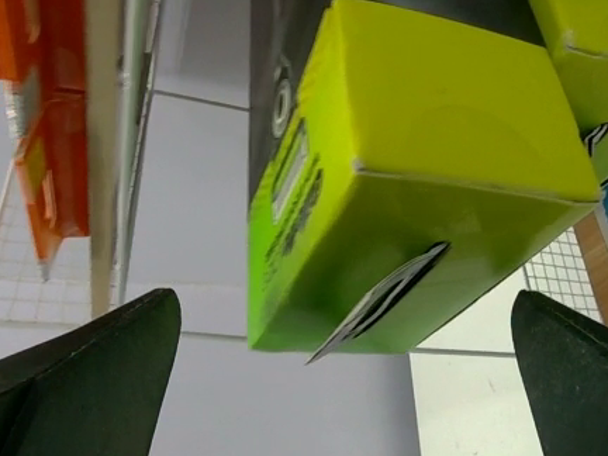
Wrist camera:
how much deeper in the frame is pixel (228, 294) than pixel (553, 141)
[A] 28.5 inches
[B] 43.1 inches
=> [A] 28.5 inches
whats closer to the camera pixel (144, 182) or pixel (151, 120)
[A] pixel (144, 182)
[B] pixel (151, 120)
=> [B] pixel (151, 120)
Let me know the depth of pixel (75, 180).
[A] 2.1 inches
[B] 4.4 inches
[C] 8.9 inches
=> [C] 8.9 inches
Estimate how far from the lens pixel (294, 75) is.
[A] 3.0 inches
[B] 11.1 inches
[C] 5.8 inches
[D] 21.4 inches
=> [C] 5.8 inches
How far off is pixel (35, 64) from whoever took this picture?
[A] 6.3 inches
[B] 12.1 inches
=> [A] 6.3 inches
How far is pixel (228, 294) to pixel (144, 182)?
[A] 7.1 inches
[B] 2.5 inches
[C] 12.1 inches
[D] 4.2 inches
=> [C] 12.1 inches
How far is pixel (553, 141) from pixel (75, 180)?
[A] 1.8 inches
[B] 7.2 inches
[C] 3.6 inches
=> [B] 7.2 inches
